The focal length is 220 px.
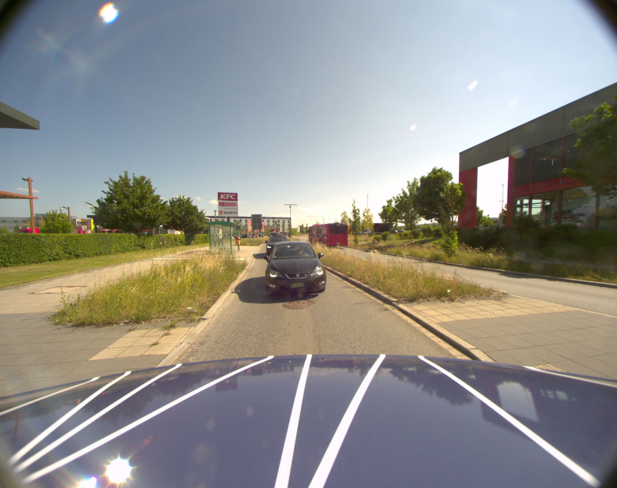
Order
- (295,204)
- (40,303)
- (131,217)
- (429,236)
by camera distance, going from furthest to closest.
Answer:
1. (295,204)
2. (429,236)
3. (131,217)
4. (40,303)

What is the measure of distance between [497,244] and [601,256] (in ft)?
17.9

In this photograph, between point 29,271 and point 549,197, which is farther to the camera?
point 549,197

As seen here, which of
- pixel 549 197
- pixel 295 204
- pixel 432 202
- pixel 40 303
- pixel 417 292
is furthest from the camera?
pixel 295 204

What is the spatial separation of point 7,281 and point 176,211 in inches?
819

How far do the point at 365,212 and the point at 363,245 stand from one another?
17.4 meters

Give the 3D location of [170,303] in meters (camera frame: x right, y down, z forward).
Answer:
(-3.28, 1.33, 5.09)

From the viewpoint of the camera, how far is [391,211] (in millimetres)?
32362

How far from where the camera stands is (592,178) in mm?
12470

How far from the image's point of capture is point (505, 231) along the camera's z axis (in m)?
17.6

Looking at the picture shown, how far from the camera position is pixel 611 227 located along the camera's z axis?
54.0 feet

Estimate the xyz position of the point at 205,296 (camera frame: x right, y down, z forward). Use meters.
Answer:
(-2.69, 1.30, 5.59)

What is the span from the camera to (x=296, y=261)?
7.50 m

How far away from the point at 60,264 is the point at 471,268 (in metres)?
20.5

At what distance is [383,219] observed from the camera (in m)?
33.4

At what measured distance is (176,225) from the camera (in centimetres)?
2826

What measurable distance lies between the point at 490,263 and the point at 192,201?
31.7 m

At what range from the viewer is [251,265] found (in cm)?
1347

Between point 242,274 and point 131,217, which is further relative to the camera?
point 131,217

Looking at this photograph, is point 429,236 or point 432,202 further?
point 429,236

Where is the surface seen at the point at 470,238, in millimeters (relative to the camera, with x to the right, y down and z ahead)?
(13159, -659, 17793)

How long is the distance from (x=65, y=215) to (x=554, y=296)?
165ft

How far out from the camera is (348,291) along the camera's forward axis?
21.6 feet
